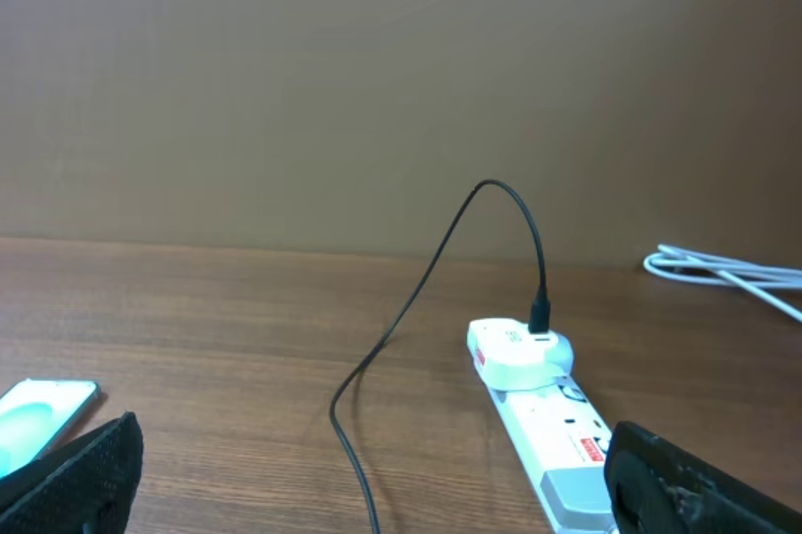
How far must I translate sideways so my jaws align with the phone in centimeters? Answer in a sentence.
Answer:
To line the gripper up with the phone, it needs to move 25.4 cm to the left.
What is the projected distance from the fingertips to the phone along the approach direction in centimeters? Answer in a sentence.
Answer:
The forward offset of the phone from the gripper's fingertips along the approach axis is 20.0 cm.
